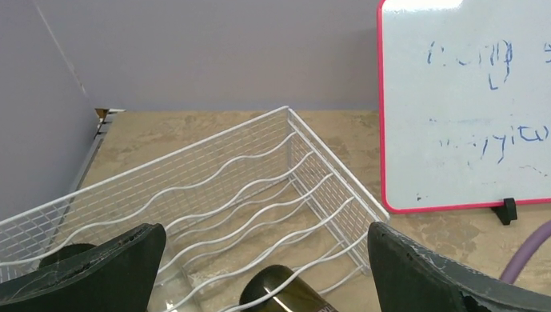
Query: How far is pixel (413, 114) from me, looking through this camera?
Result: around 18 in
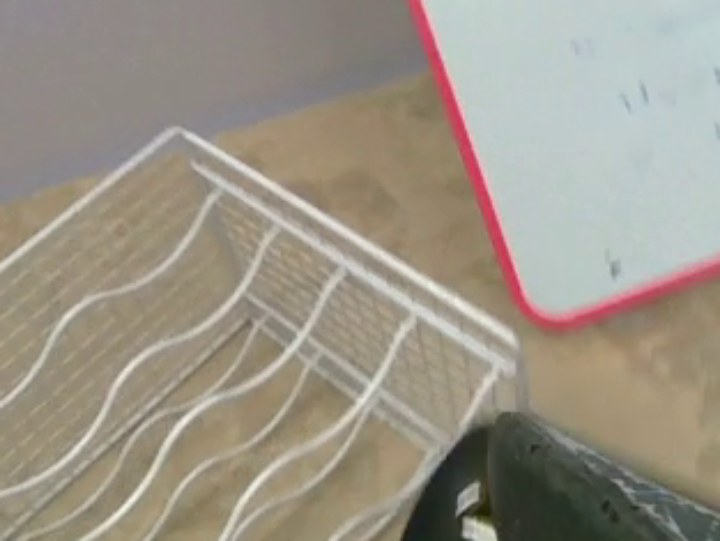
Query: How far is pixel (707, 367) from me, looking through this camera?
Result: around 20 in
